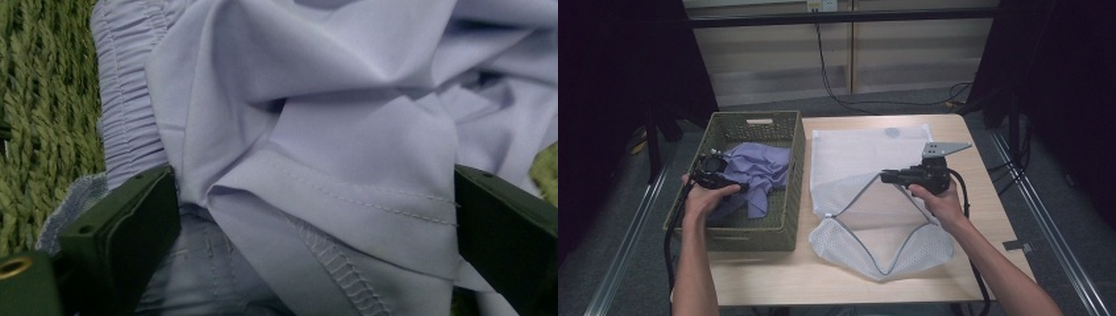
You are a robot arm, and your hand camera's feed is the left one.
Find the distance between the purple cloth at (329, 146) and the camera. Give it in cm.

8.7 centimetres.

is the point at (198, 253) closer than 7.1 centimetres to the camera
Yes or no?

No.

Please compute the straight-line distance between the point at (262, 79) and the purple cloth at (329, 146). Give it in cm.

3.1 centimetres.

